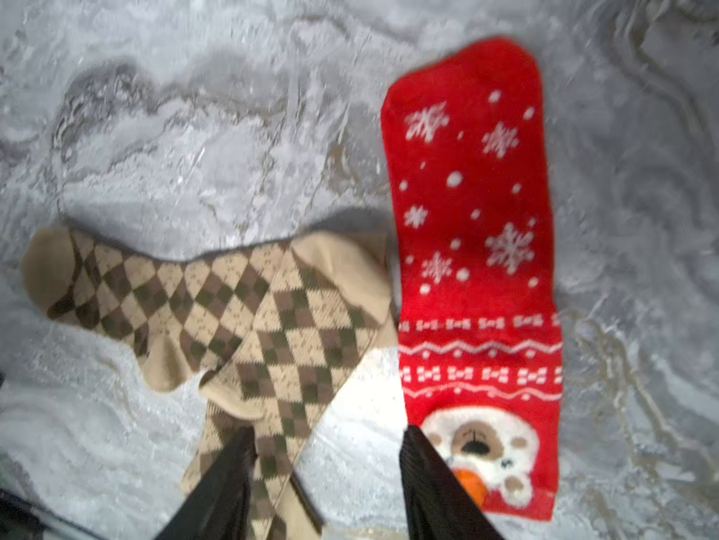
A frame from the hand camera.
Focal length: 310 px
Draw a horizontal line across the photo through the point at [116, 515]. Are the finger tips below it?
No.

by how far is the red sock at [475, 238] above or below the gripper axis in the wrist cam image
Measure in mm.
Up 26 mm.

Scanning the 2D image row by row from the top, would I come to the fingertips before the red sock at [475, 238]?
No.

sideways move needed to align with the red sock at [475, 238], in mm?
Right 79 mm.

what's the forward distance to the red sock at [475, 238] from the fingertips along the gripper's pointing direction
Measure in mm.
About 100 mm.

